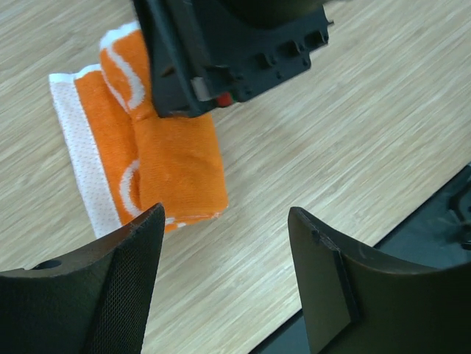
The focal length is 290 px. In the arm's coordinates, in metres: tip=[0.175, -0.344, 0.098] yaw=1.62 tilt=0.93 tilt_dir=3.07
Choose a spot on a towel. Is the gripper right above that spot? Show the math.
Towel: pixel (137, 160)
Going straight down, the gripper lands at: (219, 208)
Error right in the picture ≈ -0.057 m
Error up in the picture ≈ 0.035 m
Picture right, in the arm's axes = (cos(yaw), sin(yaw)) = (cos(1.62), sin(1.62)) = (-0.049, 0.999)
Picture up, in the arm's axes = (-sin(yaw), cos(yaw)) = (-0.999, -0.049)
Move = error right × picture right + error up × picture up = -0.057 × (-0.049, 0.999) + 0.035 × (-0.999, -0.049) = (-0.032, -0.059) m
Goal = tip + move = (0.175, -0.344) + (-0.032, -0.059) = (0.143, -0.403) m
Length of the move = √((-0.032)² + (-0.059)²) = 0.067 m
Lined up (within 0.02 m)? 0.067 ≥ 0.02, so no
